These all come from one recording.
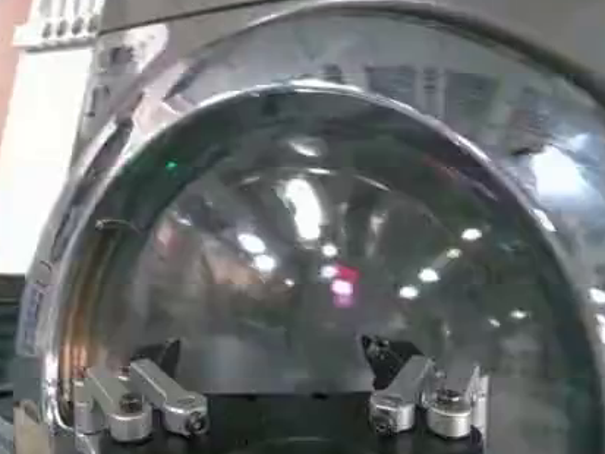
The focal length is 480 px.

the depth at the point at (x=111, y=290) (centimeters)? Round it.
44 centimeters.
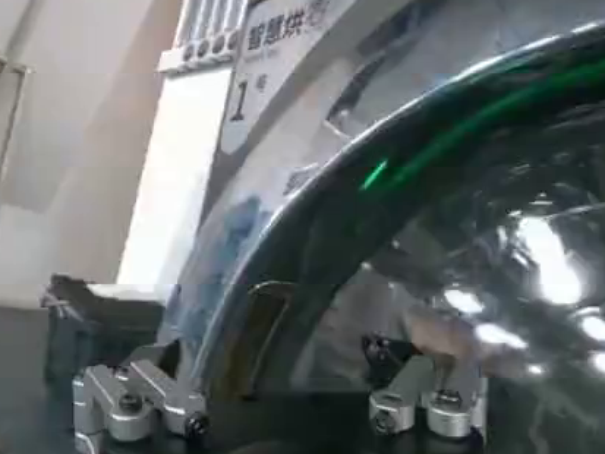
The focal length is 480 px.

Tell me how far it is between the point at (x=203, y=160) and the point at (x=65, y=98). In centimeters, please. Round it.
50 centimeters.
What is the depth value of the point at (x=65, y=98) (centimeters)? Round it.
138 centimeters.
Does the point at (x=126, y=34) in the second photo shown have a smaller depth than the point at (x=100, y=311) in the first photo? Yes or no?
No.
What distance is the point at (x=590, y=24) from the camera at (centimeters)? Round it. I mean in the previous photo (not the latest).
34 centimeters.
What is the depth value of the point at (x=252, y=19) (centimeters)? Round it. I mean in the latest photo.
37 centimeters.
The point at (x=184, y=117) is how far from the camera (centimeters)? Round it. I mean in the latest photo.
181 centimeters.
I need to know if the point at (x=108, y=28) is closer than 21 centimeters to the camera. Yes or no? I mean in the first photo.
No.
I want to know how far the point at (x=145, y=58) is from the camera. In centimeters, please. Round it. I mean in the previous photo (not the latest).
47 centimeters.
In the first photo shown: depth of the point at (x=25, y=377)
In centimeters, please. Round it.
43 centimeters.
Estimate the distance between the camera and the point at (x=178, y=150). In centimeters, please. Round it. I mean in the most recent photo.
179 centimeters.
